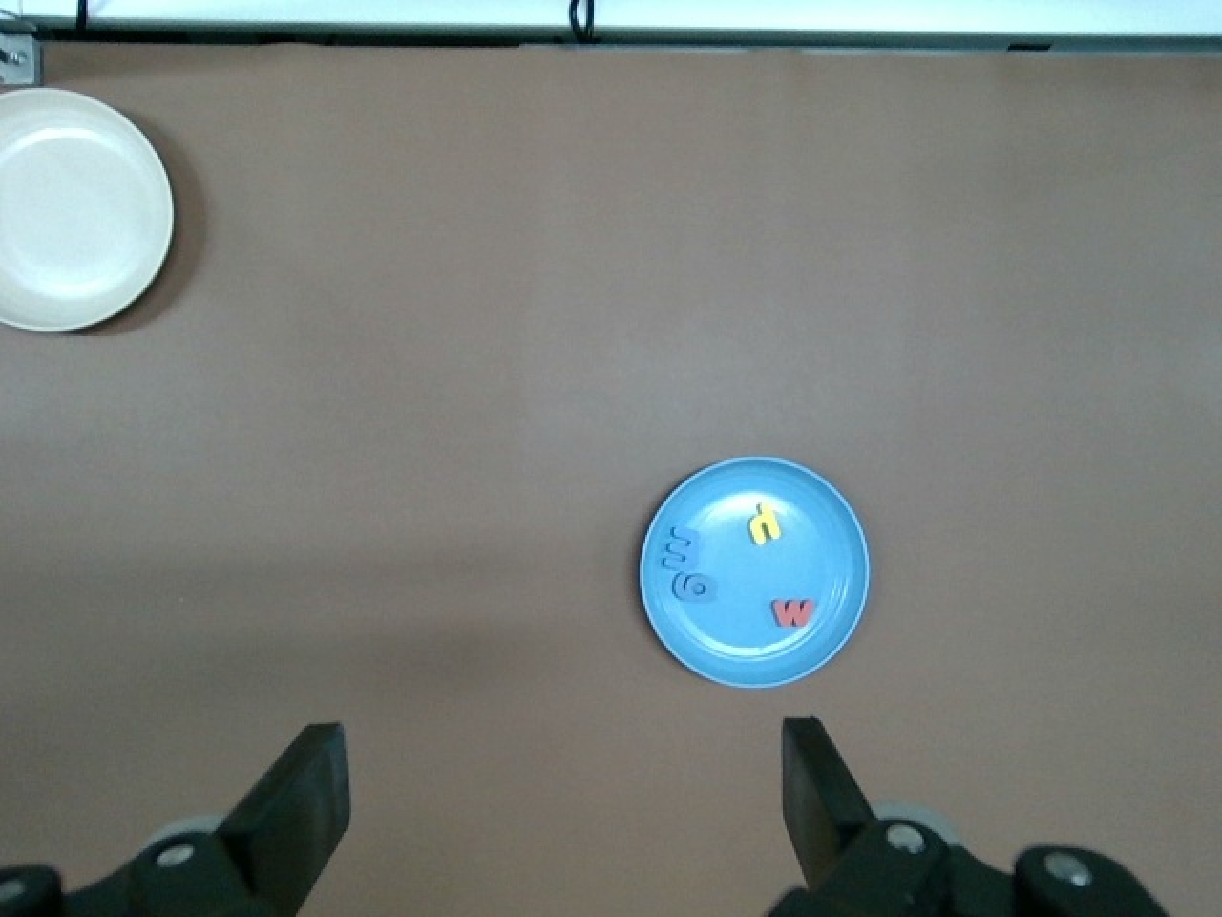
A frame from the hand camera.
The blue plate near [753, 554] measures 197 millimetres across.
